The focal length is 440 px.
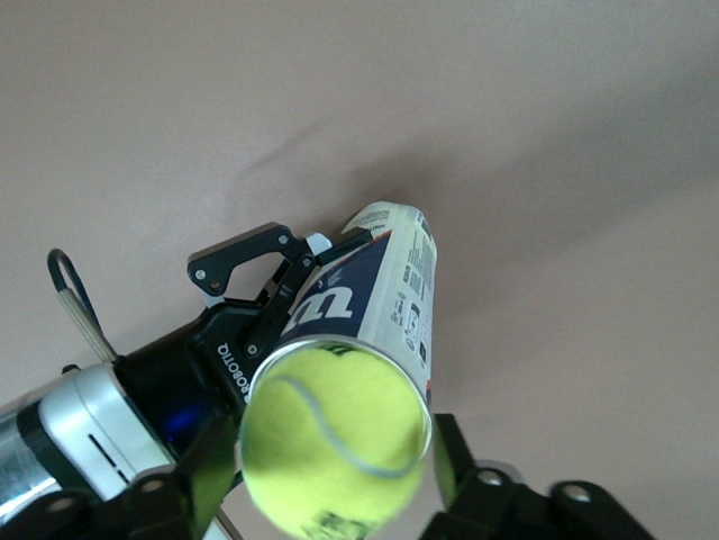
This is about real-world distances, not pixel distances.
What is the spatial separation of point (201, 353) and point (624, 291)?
1.025ft

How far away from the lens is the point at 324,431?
14.2 centimetres

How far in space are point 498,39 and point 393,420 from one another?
10.35 inches

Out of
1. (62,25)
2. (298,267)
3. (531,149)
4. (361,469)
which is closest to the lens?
(361,469)

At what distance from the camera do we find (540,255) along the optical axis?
342 mm

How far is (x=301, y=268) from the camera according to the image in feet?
0.795

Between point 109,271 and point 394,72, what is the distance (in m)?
0.333

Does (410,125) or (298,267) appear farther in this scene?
(410,125)

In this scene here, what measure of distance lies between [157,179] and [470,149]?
0.875ft

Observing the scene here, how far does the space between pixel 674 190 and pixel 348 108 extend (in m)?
0.241

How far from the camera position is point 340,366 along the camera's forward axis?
0.499 ft

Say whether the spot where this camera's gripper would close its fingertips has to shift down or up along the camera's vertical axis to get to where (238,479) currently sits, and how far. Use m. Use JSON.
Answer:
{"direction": "down", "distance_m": 0.065}

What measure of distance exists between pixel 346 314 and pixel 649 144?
0.260m

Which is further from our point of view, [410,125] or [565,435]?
[565,435]

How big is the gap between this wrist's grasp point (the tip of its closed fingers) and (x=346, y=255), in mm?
109

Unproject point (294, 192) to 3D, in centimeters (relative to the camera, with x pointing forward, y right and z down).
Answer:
(36.0, -5.6, -6.5)

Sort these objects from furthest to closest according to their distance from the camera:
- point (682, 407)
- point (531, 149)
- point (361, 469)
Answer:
point (682, 407) → point (531, 149) → point (361, 469)

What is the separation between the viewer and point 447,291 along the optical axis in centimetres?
36.9

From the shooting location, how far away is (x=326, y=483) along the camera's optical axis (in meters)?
0.139

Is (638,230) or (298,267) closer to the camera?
(298,267)

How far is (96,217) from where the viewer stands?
0.410 m

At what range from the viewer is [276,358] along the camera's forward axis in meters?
0.162

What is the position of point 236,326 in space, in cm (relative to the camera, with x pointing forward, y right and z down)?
(23.6, -6.8, 3.0)

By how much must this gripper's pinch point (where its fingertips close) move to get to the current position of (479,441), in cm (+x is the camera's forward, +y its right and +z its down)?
(25.8, 12.5, 10.6)

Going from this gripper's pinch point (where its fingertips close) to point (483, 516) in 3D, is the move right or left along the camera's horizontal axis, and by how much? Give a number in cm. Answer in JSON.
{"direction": "right", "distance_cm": 3.7}

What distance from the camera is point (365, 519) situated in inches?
5.57

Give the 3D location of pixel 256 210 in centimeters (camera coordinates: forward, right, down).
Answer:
(37.3, -9.1, -5.2)
